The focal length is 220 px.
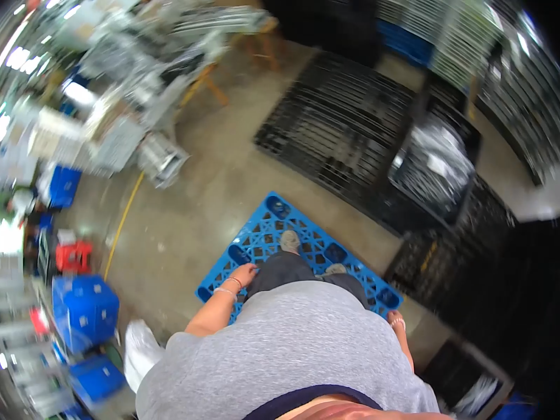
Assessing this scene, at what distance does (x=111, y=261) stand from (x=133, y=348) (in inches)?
45.68

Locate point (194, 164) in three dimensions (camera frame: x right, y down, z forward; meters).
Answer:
(-0.712, -0.385, 1.691)

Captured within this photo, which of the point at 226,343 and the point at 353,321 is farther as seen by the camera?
the point at 353,321

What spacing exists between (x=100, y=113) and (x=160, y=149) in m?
0.571

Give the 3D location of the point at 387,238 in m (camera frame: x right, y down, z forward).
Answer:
(0.689, 0.176, 1.257)

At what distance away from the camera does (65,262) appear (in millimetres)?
1627

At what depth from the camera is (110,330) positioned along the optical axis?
1713 mm

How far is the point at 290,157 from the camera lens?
1.448 m

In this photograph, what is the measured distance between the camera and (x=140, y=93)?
1.104 m

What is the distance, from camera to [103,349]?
1627mm

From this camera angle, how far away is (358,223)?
4.438 feet

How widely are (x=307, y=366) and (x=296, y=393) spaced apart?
35 mm

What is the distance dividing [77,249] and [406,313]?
386.4 cm

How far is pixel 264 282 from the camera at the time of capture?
0.547m

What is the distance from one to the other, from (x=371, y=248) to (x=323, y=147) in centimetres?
73.0

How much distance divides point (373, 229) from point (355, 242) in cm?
15.4

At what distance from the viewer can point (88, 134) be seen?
38.01 inches

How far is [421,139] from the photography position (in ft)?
2.289

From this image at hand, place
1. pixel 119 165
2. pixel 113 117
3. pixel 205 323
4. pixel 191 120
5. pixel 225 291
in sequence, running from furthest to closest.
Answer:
pixel 191 120, pixel 119 165, pixel 113 117, pixel 225 291, pixel 205 323

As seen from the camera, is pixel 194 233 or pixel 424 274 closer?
pixel 424 274

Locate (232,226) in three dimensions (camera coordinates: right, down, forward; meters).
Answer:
(-0.372, 0.130, 1.685)

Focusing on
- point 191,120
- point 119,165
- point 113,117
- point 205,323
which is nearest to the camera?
point 205,323

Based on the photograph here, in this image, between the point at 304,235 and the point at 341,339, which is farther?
the point at 304,235
